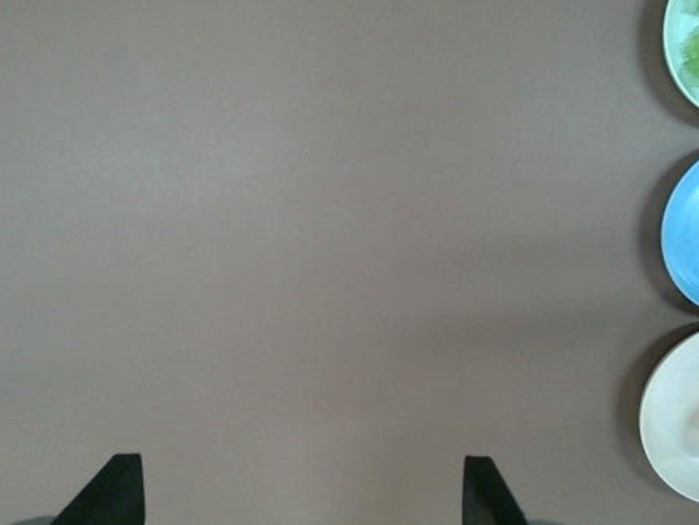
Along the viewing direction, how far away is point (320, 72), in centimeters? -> 60 cm from the camera.
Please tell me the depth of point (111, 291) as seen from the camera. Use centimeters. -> Approximately 63 cm.
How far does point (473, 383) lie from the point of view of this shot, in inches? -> 25 in or so.
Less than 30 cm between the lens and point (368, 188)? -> no
